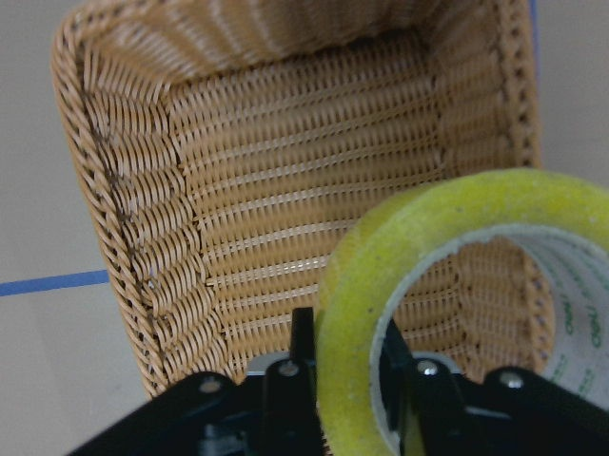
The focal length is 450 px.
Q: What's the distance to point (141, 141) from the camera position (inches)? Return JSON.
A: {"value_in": 11.1}
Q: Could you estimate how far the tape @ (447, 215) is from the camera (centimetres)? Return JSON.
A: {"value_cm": 11.6}
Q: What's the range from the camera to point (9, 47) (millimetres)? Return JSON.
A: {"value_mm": 297}
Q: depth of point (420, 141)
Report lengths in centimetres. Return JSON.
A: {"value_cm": 29.4}
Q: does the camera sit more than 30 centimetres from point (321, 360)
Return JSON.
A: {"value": false}
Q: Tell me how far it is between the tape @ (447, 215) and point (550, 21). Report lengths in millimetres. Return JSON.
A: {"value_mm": 255}
